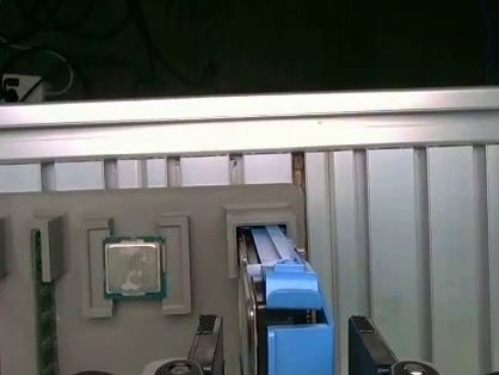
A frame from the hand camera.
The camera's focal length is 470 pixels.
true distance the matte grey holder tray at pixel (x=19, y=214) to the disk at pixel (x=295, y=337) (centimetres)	21.3
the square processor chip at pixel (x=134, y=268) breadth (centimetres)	3.5
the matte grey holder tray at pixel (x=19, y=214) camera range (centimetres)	28.7
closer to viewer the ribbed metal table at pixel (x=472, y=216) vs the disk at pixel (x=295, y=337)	disk
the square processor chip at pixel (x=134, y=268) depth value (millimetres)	279
